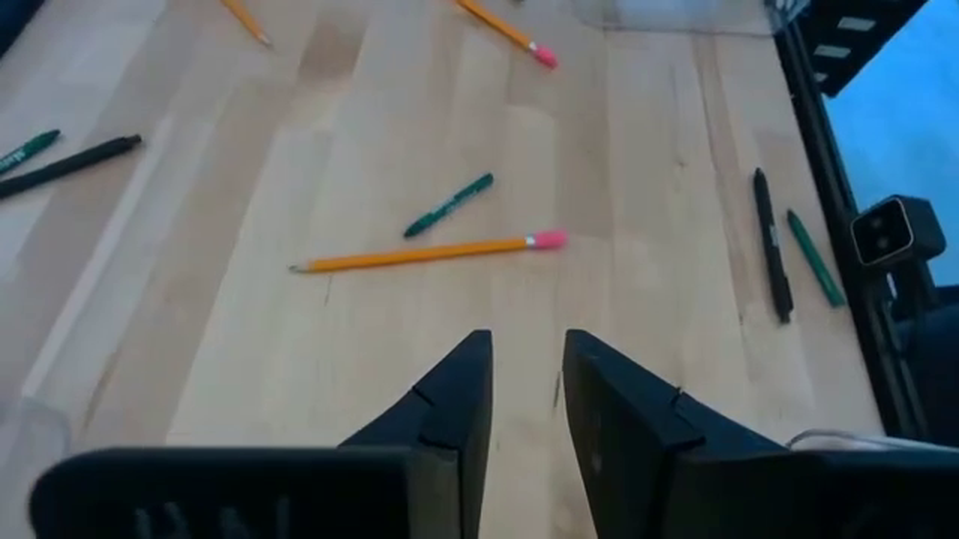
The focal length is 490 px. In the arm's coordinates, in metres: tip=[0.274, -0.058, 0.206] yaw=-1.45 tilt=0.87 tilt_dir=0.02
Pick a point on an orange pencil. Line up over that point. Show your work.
Orange pencil: at (427, 255)
Spot straight below the gripper: (460, 480)
Error right in the picture ≈ -0.028 m
Error up in the picture ≈ 0.153 m
Picture right, in the arm's axes = (cos(yaw), sin(yaw)) = (cos(-1.45), sin(-1.45)) = (0.121, -0.993)
Picture up, in the arm's axes = (-sin(yaw), cos(yaw)) = (0.993, 0.121)
Move = error right * picture right + error up * picture up = -0.028 * (0.121, -0.993) + 0.153 * (0.993, 0.121) = (0.149, 0.046) m
Goal = tip + move = (0.274, -0.058) + (0.149, 0.046) = (0.423, -0.012) m
Length of the move = sqrt(0.149^2 + 0.046^2) = 0.156 m
Lined up already (within 0.02 m)? 0.156 >= 0.02, so no
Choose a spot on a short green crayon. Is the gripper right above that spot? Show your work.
Short green crayon: at (451, 205)
Spot straight below the gripper: (460, 480)
Error right in the picture ≈ -0.012 m
Error up in the picture ≈ 0.200 m
Picture right, in the arm's axes = (cos(yaw), sin(yaw)) = (cos(-1.45), sin(-1.45)) = (0.121, -0.993)
Picture up, in the arm's axes = (-sin(yaw), cos(yaw)) = (0.993, 0.121)
Move = error right * picture right + error up * picture up = -0.012 * (0.121, -0.993) + 0.200 * (0.993, 0.121) = (0.197, 0.036) m
Goal = tip + move = (0.274, -0.058) + (0.197, 0.036) = (0.471, -0.022) m
Length of the move = sqrt(0.197^2 + 0.036^2) = 0.200 m
Lined up (within 0.02 m)? 0.200 >= 0.02, so no
